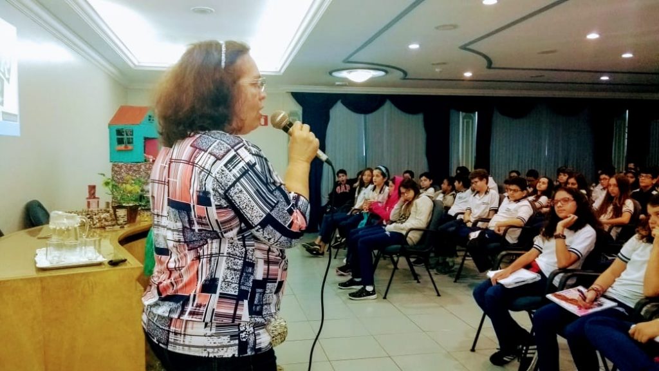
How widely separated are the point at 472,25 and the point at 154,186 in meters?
4.18

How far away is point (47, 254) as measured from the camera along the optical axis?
205 cm

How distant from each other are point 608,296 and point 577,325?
0.29m

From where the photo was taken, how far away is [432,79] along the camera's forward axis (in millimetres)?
7715

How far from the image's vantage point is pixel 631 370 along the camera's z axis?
6.19 ft

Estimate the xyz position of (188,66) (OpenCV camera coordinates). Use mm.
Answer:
(-281, -237, 976)

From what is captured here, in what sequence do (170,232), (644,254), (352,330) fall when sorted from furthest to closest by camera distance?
(352,330) > (644,254) > (170,232)

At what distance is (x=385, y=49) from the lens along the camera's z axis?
5.51 m

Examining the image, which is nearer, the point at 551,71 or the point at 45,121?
the point at 45,121

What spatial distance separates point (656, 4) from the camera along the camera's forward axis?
3982 millimetres

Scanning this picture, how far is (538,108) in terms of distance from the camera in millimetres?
9211

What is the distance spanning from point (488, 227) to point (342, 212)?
261cm

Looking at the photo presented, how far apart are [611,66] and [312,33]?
4.46 m

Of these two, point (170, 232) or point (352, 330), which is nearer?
point (170, 232)

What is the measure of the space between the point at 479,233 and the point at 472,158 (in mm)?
4712

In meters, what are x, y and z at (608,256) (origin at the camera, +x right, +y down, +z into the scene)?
(2.24, 0.57, 3.93)

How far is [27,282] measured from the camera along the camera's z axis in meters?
1.86

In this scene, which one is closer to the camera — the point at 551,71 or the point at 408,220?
the point at 408,220

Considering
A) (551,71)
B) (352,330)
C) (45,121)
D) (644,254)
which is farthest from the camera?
(551,71)

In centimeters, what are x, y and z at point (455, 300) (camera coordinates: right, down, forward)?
(109, 99, 421)

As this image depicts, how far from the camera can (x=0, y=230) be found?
3.30 metres

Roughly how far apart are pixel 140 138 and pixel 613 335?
3.40 m

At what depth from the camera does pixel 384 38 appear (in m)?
5.01
